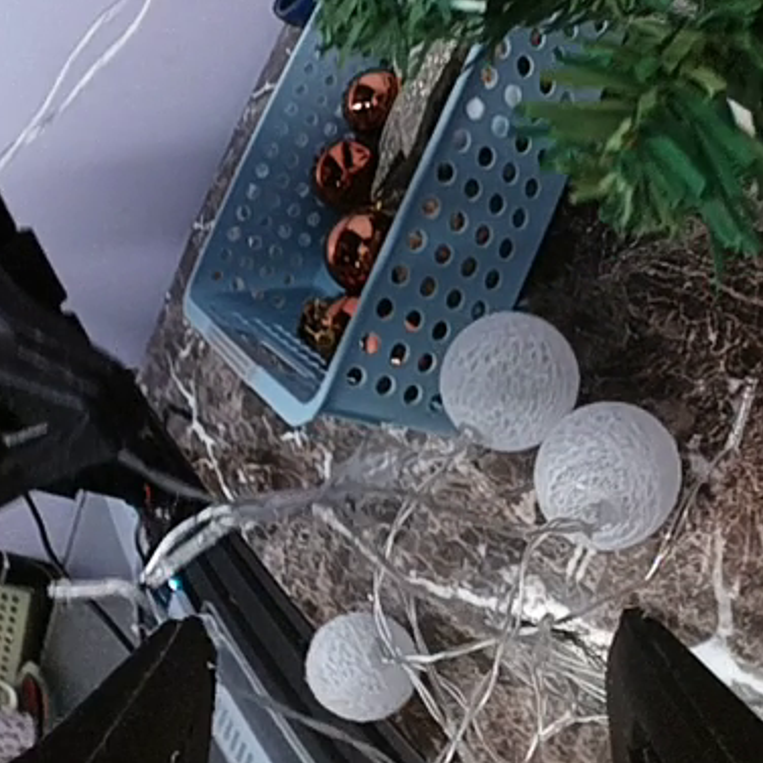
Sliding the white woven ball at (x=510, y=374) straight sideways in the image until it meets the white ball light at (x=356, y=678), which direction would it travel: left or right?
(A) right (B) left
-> (B) left
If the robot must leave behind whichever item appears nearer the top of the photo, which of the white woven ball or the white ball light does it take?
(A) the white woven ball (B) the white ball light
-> (B) the white ball light
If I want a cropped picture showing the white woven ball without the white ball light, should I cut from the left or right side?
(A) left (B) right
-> (A) left
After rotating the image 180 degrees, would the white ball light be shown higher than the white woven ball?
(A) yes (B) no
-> (A) yes
